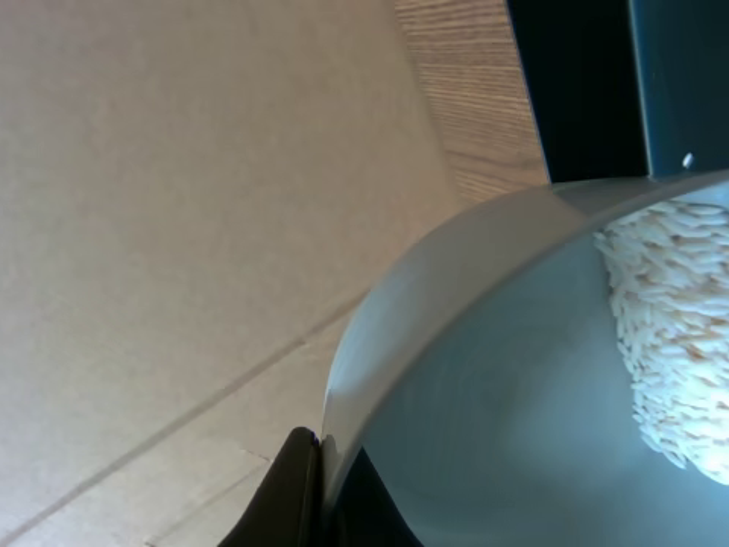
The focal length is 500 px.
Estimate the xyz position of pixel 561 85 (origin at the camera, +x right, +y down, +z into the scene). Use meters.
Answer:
(0.070, -0.067, 0.183)

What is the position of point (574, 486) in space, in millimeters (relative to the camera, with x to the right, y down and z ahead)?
(54, 56, 132)

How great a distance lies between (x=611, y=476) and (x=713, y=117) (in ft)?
0.420

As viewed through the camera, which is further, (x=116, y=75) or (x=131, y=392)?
(x=131, y=392)

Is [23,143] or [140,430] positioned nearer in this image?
[23,143]

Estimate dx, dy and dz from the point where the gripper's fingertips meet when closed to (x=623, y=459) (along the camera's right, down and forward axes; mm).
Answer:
(76, 14, 39)

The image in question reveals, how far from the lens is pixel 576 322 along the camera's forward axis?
0.124m

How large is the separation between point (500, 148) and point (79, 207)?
0.246 meters

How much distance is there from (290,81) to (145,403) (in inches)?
9.11

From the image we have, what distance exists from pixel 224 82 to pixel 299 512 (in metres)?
0.270

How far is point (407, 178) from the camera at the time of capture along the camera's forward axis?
0.358 metres

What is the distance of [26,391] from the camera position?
0.283m

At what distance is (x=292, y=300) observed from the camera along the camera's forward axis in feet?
1.148

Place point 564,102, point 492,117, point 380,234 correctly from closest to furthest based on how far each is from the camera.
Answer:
point 564,102 → point 492,117 → point 380,234

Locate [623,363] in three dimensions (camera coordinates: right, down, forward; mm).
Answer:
(65, 23, 130)

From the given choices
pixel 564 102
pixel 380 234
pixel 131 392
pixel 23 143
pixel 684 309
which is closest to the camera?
pixel 684 309

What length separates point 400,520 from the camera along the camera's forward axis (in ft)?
0.201

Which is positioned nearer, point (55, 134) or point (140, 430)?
point (55, 134)

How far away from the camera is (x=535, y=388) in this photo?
0.411ft

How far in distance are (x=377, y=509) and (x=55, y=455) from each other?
12.95 inches

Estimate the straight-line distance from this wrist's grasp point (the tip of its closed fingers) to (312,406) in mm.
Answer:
306

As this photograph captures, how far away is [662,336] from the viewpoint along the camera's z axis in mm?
123

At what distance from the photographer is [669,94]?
0.611 feet

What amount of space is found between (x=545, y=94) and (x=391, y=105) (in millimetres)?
164

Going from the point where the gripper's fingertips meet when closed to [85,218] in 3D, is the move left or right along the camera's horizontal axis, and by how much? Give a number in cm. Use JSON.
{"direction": "left", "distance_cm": 15.0}

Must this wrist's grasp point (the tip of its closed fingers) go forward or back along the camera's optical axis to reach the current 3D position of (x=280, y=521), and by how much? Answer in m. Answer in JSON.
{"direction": "back", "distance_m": 0.036}

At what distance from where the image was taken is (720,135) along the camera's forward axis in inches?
7.11
